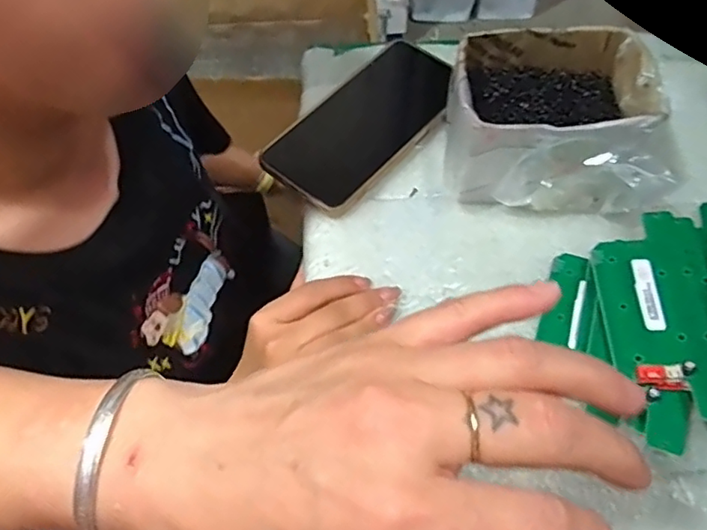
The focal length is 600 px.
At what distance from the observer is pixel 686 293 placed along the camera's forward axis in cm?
34.8

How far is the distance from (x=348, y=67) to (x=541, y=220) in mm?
198

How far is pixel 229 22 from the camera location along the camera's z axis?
1.334 metres

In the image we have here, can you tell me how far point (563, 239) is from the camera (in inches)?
15.86

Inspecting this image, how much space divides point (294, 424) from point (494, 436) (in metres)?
0.053

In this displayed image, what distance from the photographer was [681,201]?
41.7cm

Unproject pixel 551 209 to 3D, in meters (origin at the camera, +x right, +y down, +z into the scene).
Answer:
(0.135, -0.038, 0.407)

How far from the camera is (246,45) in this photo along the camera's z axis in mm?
1342

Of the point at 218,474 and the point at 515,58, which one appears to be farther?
the point at 515,58

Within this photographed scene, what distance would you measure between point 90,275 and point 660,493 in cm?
39.5

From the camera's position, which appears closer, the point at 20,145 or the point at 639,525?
the point at 639,525

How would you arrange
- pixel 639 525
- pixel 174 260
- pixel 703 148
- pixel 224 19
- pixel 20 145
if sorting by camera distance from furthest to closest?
pixel 224 19
pixel 174 260
pixel 703 148
pixel 20 145
pixel 639 525

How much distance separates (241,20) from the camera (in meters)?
1.321

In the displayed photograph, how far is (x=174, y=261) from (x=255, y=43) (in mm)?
965

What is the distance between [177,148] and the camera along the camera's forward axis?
524 mm

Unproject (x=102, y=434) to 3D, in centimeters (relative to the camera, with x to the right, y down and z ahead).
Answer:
(-7.6, 5.1, 18.0)

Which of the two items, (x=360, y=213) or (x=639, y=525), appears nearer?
(x=639, y=525)

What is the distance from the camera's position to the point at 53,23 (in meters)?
0.273

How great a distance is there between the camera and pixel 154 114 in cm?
50.1

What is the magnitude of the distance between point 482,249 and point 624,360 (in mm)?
115

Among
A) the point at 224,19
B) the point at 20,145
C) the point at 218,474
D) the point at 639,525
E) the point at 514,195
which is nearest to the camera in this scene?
the point at 218,474

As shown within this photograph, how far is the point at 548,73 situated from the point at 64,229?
1.168 feet

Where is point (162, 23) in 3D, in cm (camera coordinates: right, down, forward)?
(-9.7, -12.2, 30.2)
